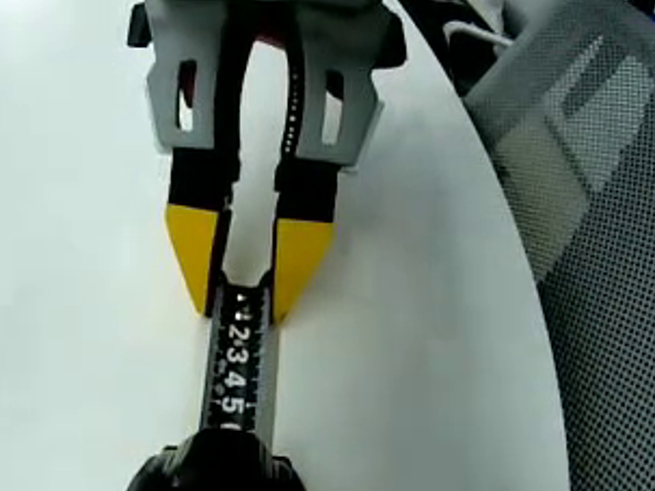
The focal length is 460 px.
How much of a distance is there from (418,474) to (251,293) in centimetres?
10.4

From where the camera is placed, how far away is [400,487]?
0.535ft

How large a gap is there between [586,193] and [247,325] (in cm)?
23.5

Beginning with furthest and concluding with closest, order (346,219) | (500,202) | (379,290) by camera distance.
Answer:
(500,202)
(346,219)
(379,290)

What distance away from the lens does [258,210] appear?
0.241 meters

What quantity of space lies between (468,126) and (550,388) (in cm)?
20.8

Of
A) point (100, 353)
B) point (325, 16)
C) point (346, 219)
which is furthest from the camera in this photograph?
point (346, 219)

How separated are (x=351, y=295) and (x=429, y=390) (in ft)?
0.188

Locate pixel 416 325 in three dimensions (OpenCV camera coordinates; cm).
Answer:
(4.3, 3.6, 21.4)

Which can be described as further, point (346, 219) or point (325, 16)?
point (346, 219)

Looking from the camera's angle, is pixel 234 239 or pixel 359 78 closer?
pixel 359 78

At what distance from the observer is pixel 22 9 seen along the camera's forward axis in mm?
438

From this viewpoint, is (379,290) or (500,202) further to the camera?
(500,202)

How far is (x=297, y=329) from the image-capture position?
0.199m

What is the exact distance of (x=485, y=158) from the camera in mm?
317

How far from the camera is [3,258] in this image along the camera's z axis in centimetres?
19.5

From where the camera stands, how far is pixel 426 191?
278 millimetres

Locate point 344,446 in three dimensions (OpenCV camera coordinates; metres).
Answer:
(0.009, 0.078, 0.169)

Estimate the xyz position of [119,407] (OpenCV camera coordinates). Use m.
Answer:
(-0.082, 0.064, 0.160)

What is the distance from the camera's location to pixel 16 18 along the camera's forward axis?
1.370 ft

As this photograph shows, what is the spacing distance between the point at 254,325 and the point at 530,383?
14.0 cm

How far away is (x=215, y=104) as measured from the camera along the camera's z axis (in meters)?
0.166

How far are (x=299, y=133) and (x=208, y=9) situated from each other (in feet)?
0.192
